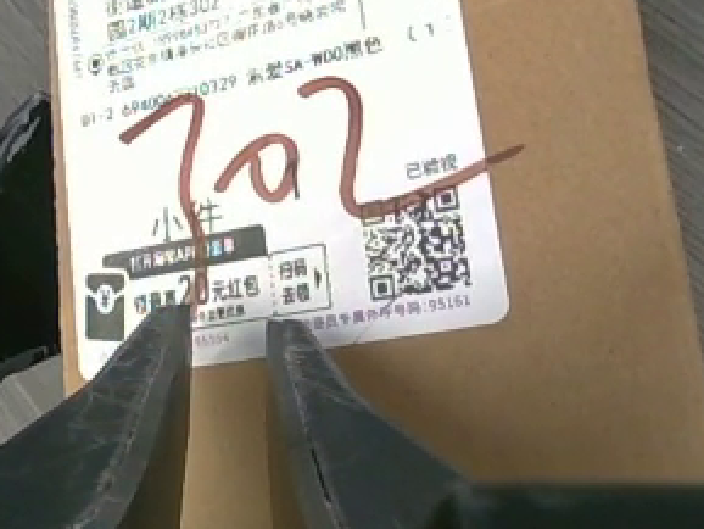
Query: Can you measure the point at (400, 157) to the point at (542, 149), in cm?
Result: Around 2.2 cm
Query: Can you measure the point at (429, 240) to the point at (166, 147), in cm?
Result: Around 4.9 cm
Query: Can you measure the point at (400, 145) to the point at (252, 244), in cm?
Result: Around 2.9 cm
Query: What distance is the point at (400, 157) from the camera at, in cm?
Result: Around 15.5 cm
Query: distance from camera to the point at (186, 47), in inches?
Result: Around 6.6 in
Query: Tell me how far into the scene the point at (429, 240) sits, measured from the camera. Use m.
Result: Around 0.151 m
